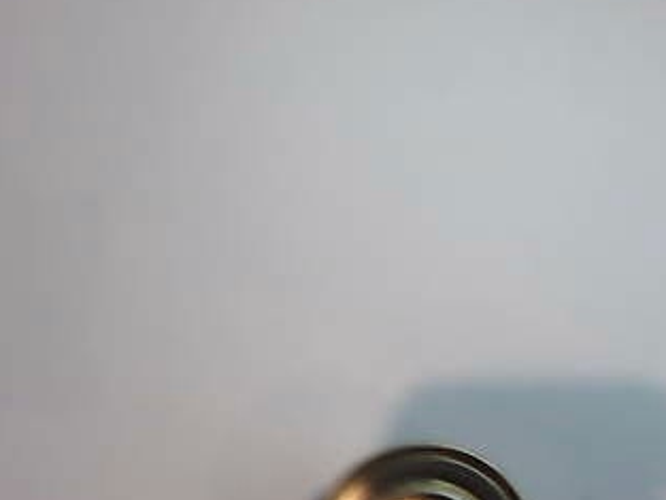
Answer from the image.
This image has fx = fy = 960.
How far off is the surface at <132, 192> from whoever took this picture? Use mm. The surface at <132, 192> sits about 299 millimetres away.
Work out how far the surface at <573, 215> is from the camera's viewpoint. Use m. 0.28 metres.
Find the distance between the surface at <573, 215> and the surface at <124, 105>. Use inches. ~6 inches
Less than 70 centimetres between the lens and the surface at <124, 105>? yes
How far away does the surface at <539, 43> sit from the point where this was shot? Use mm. About 300 millimetres.
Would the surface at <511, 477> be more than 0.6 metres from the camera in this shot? no
